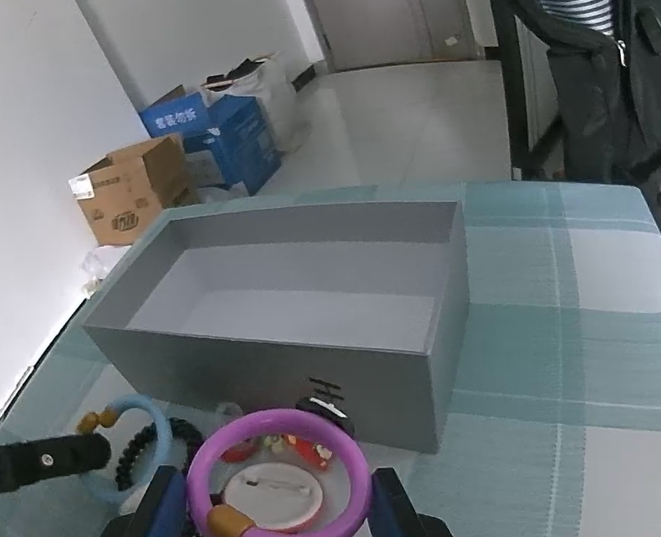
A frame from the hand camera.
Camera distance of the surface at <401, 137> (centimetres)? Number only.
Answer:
146.1
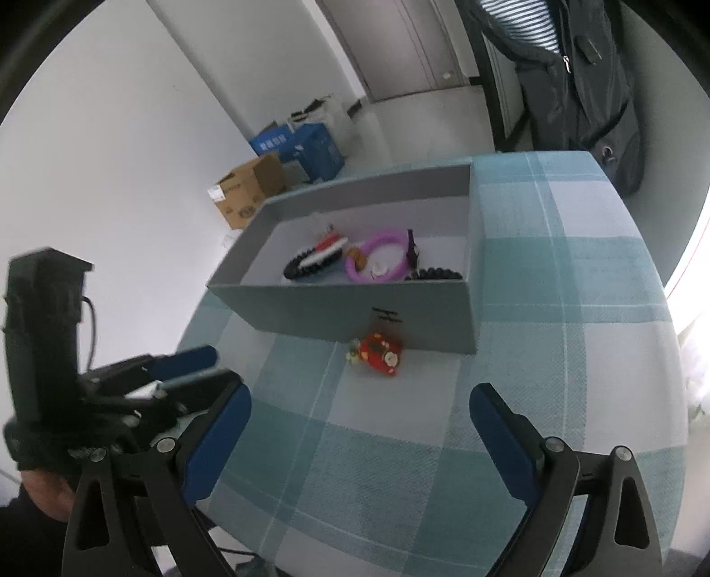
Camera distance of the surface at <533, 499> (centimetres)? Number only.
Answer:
4.6
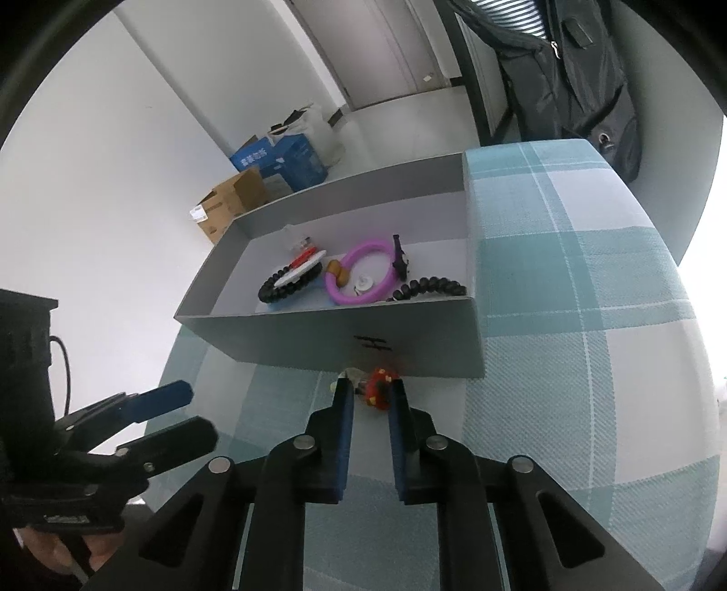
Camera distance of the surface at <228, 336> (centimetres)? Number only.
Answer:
14.7
